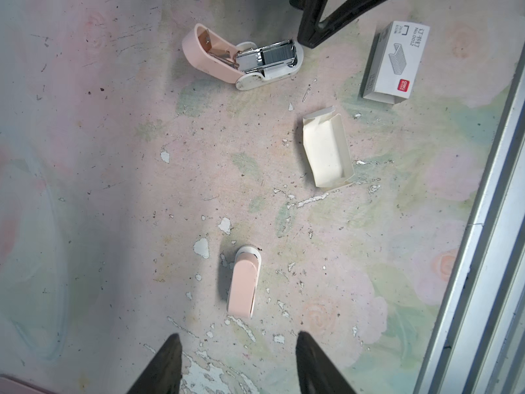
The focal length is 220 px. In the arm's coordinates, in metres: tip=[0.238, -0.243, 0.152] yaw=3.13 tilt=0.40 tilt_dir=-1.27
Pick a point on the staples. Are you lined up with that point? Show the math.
Staples: pixel (276, 54)
Where the gripper would land: (250, 265)
Gap right in the image ≈ 0.022 m
Gap up in the image ≈ 0.173 m
Image right, in the arm's axes = (cos(yaw), sin(yaw)) = (cos(3.13), sin(3.13)) = (-1.000, 0.012)
Image up, in the arm's axes = (-sin(yaw), cos(yaw)) = (-0.012, -1.000)
Move = gap right * image right + gap up * image up = 0.022 * (-1.000, 0.012) + 0.173 * (-0.012, -1.000) = (-0.024, -0.173) m
Goal = tip + move = (0.238, -0.243) + (-0.024, -0.173) = (0.214, -0.416) m
Distance to move = sqrt((-0.024)^2 + (-0.173)^2) = 0.175 m
Lined up (within 0.02 m)? 0.175 >= 0.02, so no
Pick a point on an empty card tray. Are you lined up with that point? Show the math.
Empty card tray: pixel (326, 153)
Where the gripper would land: (250, 265)
Gap right in the image ≈ 0.073 m
Gap up in the image ≈ 0.096 m
Image right, in the arm's axes = (cos(yaw), sin(yaw)) = (cos(3.13), sin(3.13)) = (-1.000, 0.012)
Image up, in the arm's axes = (-sin(yaw), cos(yaw)) = (-0.012, -1.000)
Move = gap right * image right + gap up * image up = 0.073 * (-1.000, 0.012) + 0.096 * (-0.012, -1.000) = (-0.074, -0.095) m
Goal = tip + move = (0.238, -0.243) + (-0.074, -0.095) = (0.164, -0.338) m
Distance to move = sqrt((-0.074)^2 + (-0.095)^2) = 0.120 m
Lined up (within 0.02 m)? 0.120 >= 0.02, so no
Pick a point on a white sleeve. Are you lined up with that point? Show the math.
White sleeve: pixel (394, 57)
Where the gripper would land: (250, 265)
Gap right in the image ≈ 0.120 m
Gap up in the image ≈ 0.166 m
Image right, in the arm's axes = (cos(yaw), sin(yaw)) = (cos(3.13), sin(3.13)) = (-1.000, 0.012)
Image up, in the arm's axes = (-sin(yaw), cos(yaw)) = (-0.012, -1.000)
Move = gap right * image right + gap up * image up = 0.120 * (-1.000, 0.012) + 0.166 * (-0.012, -1.000) = (-0.122, -0.165) m
Goal = tip + move = (0.238, -0.243) + (-0.122, -0.165) = (0.116, -0.408) m
Distance to move = sqrt((-0.122)^2 + (-0.165)^2) = 0.205 m
Lined up (within 0.02 m)? 0.205 >= 0.02, so no
